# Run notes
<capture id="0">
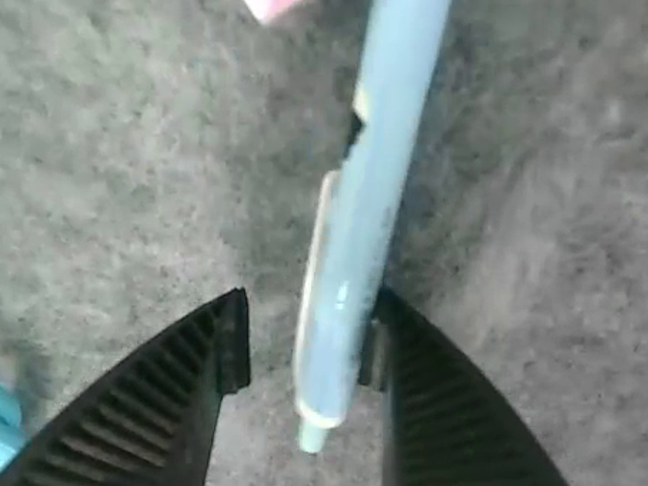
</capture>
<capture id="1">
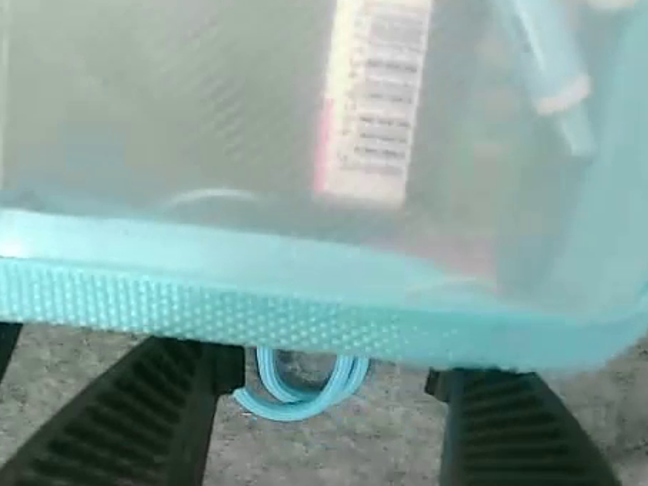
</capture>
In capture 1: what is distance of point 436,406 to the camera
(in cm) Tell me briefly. Around 23.0 cm.
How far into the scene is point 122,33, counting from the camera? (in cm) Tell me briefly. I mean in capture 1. Depth: 13.2 cm.
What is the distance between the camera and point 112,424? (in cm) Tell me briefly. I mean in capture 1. I'd say 10.5 cm.
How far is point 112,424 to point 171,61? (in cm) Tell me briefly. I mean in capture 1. Around 7.3 cm.
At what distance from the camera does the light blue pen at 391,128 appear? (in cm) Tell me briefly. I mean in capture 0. I'd estimate 9.6 cm.
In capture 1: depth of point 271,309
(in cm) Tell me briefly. Estimated at 12.3 cm.
